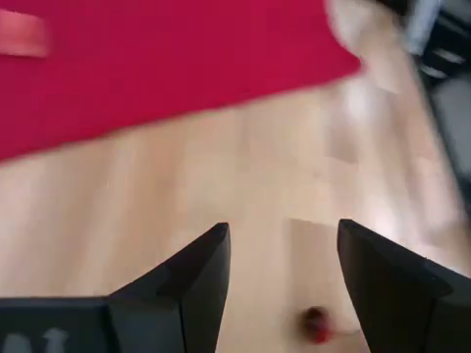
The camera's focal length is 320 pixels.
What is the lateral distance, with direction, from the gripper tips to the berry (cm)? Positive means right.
3.3
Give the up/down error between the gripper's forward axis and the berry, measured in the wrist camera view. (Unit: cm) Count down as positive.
11.2
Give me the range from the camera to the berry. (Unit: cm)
21.7
